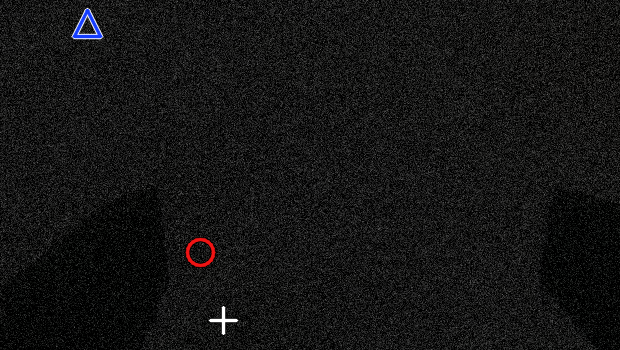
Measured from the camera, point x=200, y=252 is 14.7 centimeters away.
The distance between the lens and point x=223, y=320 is 13.3 centimeters.
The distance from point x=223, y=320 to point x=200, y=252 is 2.5 centimeters.
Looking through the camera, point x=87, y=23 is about 21.6 centimeters away.
